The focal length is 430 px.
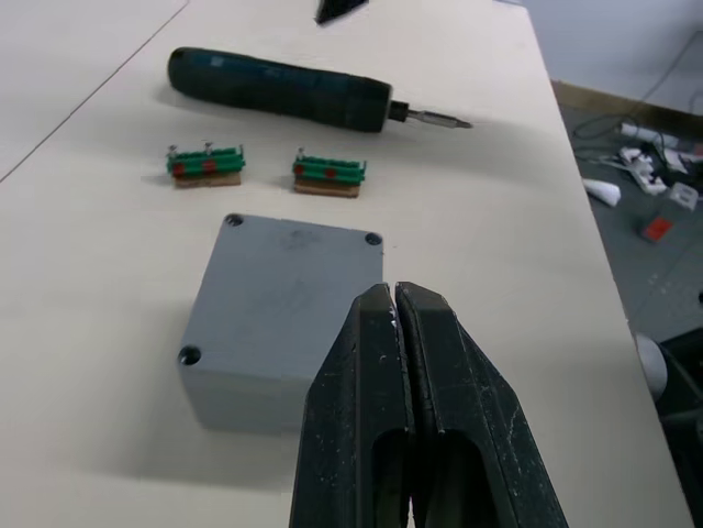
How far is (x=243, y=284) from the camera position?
0.546ft

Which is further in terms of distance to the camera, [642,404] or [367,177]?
[367,177]

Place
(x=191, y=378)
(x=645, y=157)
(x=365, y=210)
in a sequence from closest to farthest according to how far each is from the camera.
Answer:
1. (x=191, y=378)
2. (x=365, y=210)
3. (x=645, y=157)

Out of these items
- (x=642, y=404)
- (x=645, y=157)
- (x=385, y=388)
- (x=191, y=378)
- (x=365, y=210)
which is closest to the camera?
(x=385, y=388)

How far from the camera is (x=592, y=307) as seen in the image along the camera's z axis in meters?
0.26

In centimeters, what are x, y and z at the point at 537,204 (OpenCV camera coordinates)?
(13.6, -4.3, 31.7)

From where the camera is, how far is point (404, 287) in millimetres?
87

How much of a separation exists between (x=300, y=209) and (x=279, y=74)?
0.382 feet

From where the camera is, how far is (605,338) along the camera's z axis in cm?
24.3

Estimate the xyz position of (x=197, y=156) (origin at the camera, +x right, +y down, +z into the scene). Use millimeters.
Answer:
(-96, -66, 270)

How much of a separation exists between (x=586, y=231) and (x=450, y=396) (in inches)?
11.44

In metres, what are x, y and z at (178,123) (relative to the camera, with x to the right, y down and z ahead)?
(-0.127, -0.102, 0.318)

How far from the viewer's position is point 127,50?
38.0 centimetres

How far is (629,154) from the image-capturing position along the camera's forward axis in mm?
1542

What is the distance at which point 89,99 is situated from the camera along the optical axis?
1.065 feet

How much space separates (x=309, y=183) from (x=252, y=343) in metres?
0.15

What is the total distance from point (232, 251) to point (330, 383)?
12.0 cm

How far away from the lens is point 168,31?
0.41 m

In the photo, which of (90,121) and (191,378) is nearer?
(191,378)

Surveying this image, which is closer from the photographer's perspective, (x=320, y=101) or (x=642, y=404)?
(x=642, y=404)

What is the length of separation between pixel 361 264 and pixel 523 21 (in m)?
0.55

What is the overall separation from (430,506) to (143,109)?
34.5cm

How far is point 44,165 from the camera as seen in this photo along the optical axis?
0.27 m
